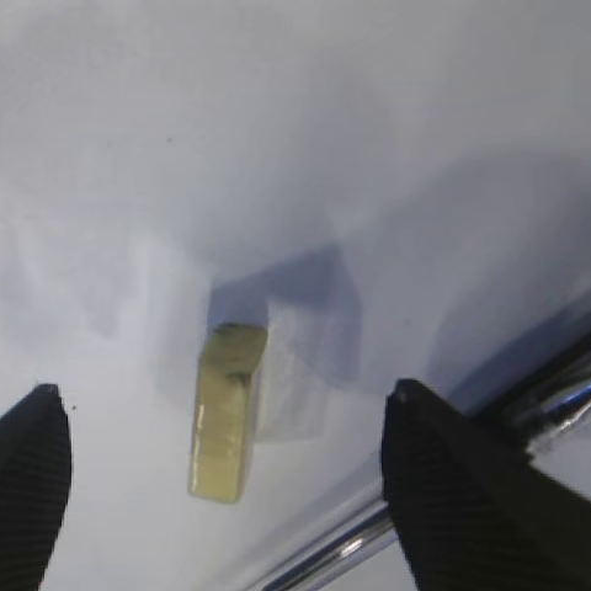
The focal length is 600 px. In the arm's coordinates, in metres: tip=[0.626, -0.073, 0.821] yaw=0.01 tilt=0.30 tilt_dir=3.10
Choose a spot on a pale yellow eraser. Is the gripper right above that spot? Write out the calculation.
Pale yellow eraser: at (234, 347)
Where the gripper would land: (223, 397)
Gap right in the picture ≈ 0.000 m
Gap up in the picture ≈ 0.006 m
Picture right, in the arm's axes = (cos(yaw), sin(yaw)) = (cos(0.01), sin(0.01)) = (1.000, 0.010)
Picture up, in the arm's axes = (-sin(yaw), cos(yaw)) = (-0.010, 1.000)
Move = gap right × picture right + gap up × picture up = 0.000 × (1.000, 0.010) + 0.006 × (-0.010, 1.000) = (0.000, 0.006) m
Goal = tip + move = (0.626, -0.073) + (0.000, 0.006) = (0.626, -0.067) m
Length of the move = √(0.000² + 0.006²) = 0.006 m
Lined up (within 0.02 m)? 0.006 < 0.02, so yes
